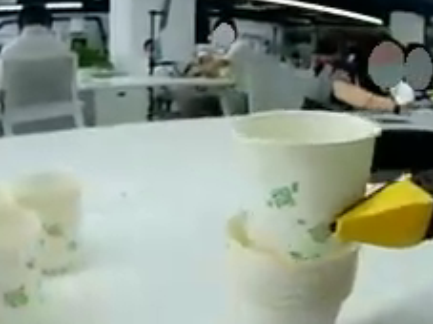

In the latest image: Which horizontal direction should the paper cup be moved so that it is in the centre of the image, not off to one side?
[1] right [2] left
2
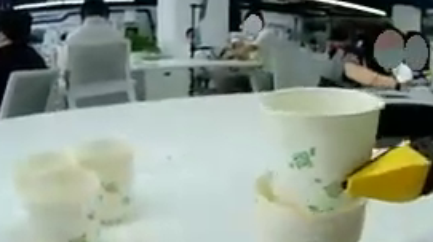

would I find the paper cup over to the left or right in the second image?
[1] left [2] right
2
